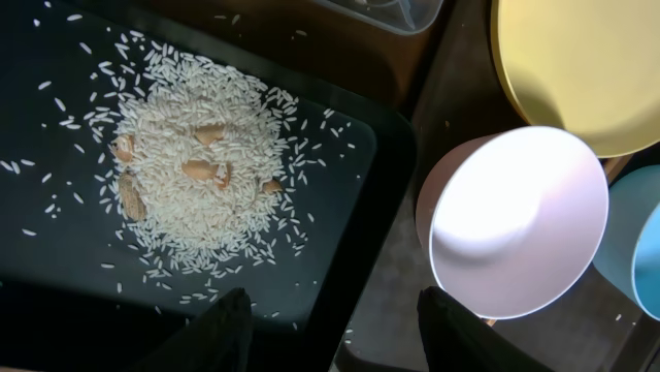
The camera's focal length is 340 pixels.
Operator: How far is the fingertip position from the white bowl at (519, 220) (mm)? Answer in JSON.
Robot: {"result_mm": 200}
Operator: I need to center on the black tray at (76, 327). Shift left or right? Answer in JSON.
Robot: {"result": "left"}
Operator: How far ahead along the tool axis is the black tray from the TCP (mm)? Answer in JSON.
Robot: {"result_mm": 67}
